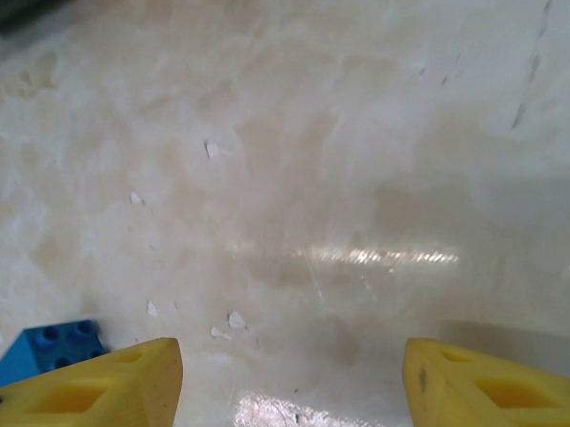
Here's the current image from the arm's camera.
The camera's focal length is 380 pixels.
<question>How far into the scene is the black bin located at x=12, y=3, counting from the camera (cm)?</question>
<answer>approx. 21.0 centimetres</answer>
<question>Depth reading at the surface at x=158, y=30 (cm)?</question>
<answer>approx. 19.1 centimetres</answer>
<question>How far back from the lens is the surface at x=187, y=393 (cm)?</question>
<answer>approx. 15.8 centimetres</answer>
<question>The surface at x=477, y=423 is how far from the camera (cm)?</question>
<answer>approx. 5.8 centimetres</answer>
